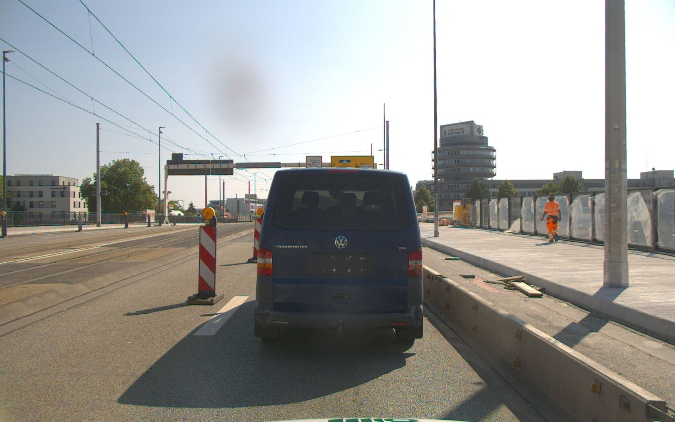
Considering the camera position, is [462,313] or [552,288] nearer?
[462,313]

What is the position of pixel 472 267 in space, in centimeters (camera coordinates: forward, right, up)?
(1618, 368, -162)

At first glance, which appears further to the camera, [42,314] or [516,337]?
[42,314]

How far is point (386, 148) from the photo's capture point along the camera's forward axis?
55855 millimetres

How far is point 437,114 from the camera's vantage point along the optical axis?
2854cm

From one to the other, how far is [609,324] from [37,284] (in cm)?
935

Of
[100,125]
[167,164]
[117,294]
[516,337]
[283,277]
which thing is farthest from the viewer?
[167,164]

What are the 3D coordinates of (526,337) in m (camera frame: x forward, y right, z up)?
(5.06, 1.63, -1.10)

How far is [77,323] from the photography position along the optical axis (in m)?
7.41

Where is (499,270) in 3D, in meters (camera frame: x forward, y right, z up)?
(14.91, 4.10, -1.58)

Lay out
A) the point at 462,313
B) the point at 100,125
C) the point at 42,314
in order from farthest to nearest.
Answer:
the point at 100,125, the point at 42,314, the point at 462,313

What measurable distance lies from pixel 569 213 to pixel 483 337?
18174mm

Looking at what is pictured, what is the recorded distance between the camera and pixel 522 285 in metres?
11.9

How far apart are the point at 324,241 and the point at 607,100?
727cm

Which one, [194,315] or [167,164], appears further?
[167,164]

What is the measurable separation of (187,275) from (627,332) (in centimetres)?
890

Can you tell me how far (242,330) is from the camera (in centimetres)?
722

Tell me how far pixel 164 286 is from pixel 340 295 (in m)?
6.24

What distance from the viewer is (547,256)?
16009 mm

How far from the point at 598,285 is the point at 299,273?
698cm

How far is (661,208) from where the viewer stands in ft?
55.3

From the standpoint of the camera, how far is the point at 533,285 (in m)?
12.0

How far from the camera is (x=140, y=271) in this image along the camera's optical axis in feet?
42.4
